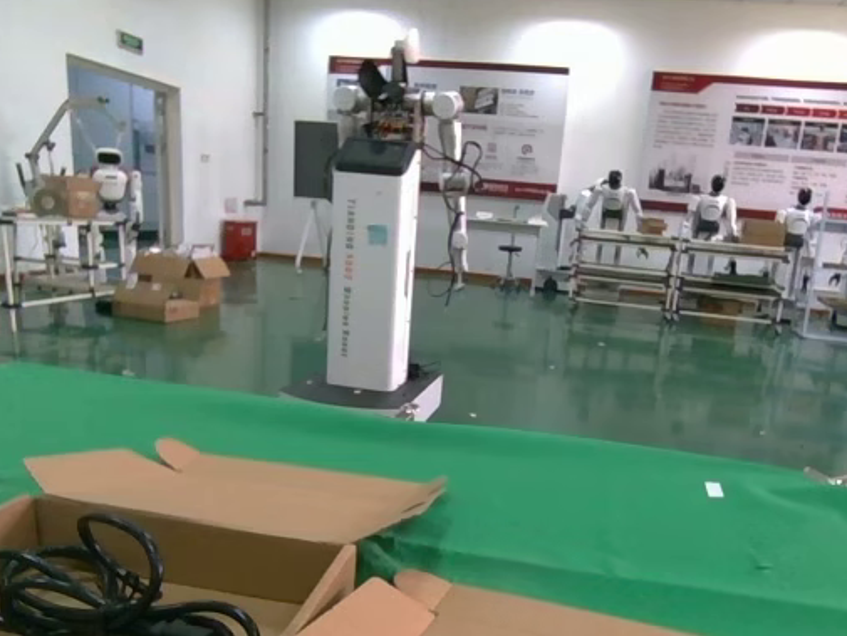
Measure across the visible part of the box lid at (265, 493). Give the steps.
Actual size ~ 30.8 cm
Endpoints: (29, 459), (412, 515)
Size in pixels = sqrt((412 - 29)**2 + (515 - 459)**2) = 387 px
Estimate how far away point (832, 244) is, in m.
6.029
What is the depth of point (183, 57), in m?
6.006
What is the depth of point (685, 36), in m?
6.203
